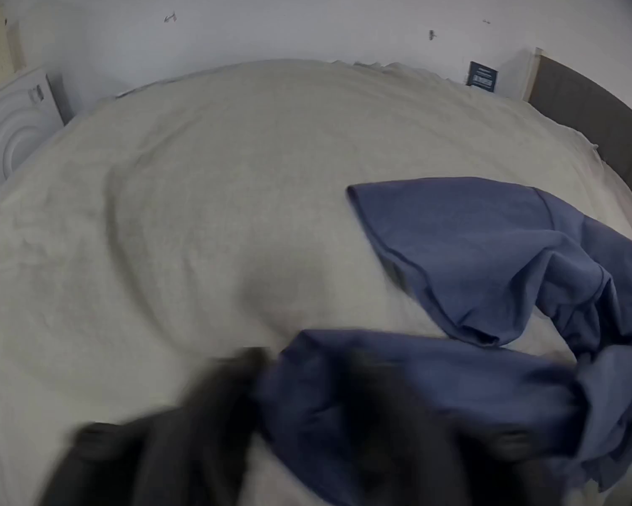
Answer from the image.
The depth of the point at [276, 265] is one hundred thirty-nine millimetres.
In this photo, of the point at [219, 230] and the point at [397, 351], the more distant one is the point at [219, 230].
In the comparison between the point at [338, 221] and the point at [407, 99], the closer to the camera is the point at [338, 221].
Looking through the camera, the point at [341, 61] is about six hundred twenty-eight millimetres away.
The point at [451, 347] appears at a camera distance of one hundred twelve millimetres.
